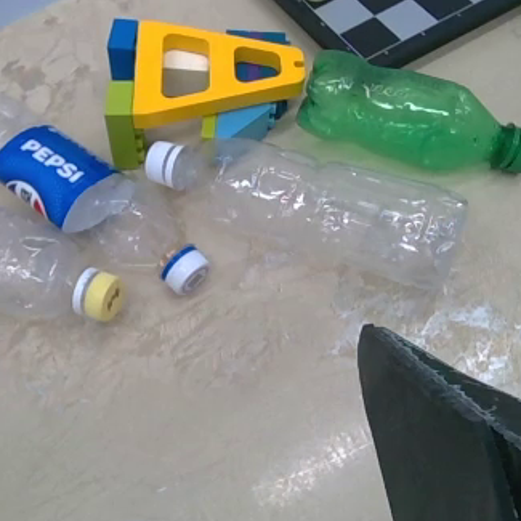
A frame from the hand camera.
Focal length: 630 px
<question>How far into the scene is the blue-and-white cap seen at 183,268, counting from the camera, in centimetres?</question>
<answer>About 40.3 cm</answer>
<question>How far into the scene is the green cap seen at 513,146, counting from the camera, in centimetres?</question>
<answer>About 41.6 cm</answer>
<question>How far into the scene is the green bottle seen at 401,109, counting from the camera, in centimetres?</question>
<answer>About 41.7 cm</answer>
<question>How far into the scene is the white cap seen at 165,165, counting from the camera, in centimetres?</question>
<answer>About 43.5 cm</answer>
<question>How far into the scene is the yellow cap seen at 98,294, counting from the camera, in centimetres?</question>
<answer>About 38.3 cm</answer>
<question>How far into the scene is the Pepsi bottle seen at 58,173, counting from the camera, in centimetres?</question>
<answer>About 42.4 cm</answer>
